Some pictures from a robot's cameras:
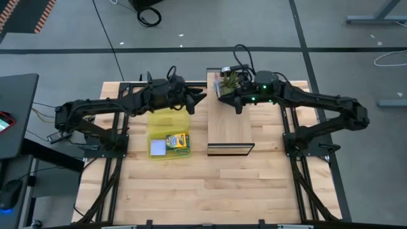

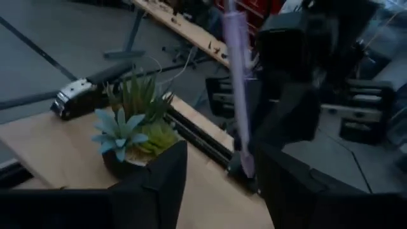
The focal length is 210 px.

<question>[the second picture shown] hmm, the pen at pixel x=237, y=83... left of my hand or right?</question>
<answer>Right</answer>
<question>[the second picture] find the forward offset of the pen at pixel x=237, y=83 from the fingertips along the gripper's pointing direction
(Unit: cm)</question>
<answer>~3.8 cm</answer>
